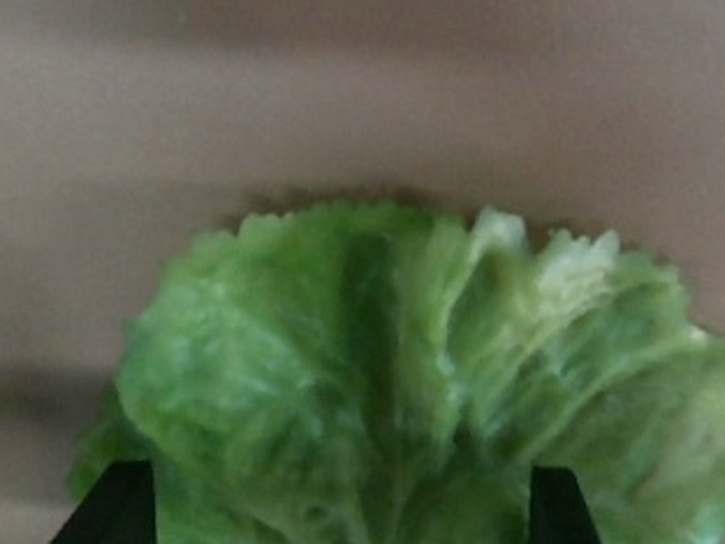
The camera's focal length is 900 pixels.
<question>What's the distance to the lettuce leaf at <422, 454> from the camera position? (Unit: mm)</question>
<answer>153</answer>
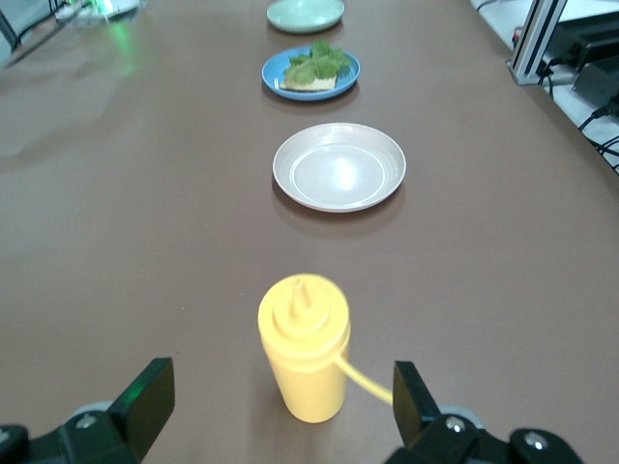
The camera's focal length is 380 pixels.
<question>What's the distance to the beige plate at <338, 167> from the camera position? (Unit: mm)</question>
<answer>580</answer>
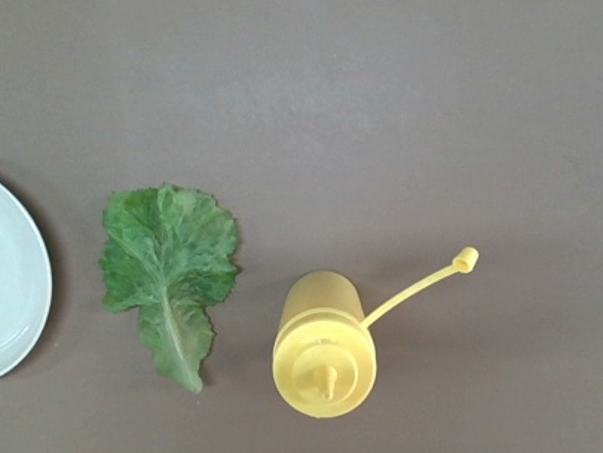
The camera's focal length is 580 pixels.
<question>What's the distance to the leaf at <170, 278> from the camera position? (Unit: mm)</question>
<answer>478</answer>
